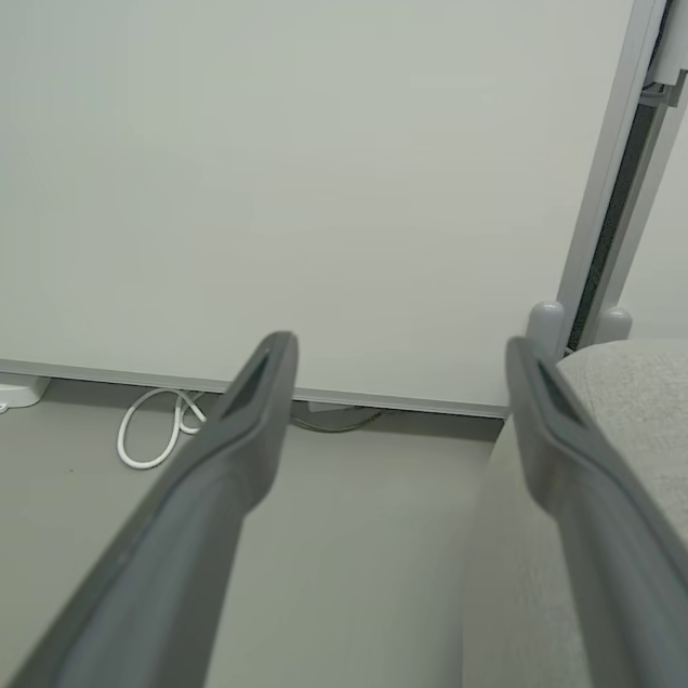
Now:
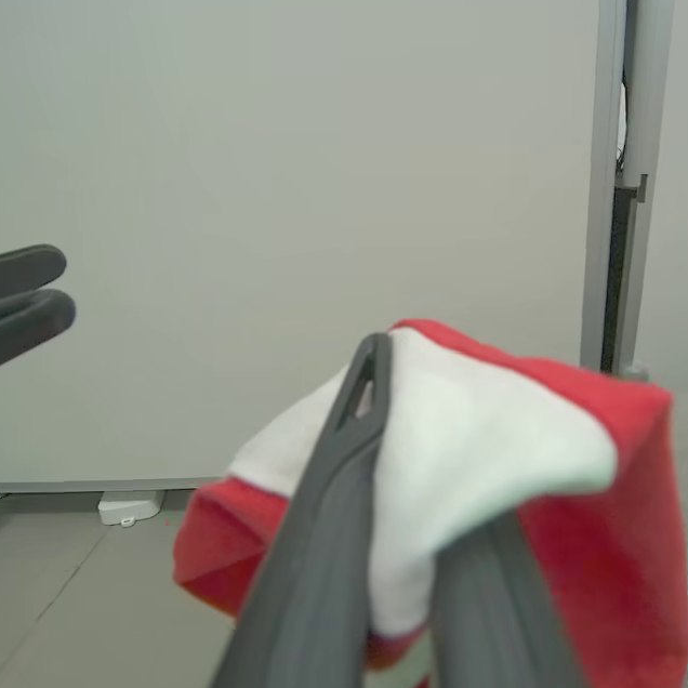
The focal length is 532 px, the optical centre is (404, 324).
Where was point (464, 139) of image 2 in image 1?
out of view
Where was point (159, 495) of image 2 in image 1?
[41, 383]
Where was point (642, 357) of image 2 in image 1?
[627, 301]
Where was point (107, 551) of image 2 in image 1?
out of view
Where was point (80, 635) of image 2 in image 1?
out of view
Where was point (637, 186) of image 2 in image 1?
[671, 84]
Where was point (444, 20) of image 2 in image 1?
out of view
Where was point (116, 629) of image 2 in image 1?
out of view
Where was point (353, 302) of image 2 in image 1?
[296, 176]
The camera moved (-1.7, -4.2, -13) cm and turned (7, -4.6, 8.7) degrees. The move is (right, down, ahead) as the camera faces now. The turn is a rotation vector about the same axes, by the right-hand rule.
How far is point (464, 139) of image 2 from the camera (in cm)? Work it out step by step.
In image 1: out of view, so can't triangulate
Depth ≈ 63.1 cm
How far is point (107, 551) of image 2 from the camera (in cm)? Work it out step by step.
In image 1: out of view, so can't triangulate
Depth ≈ 81.6 cm
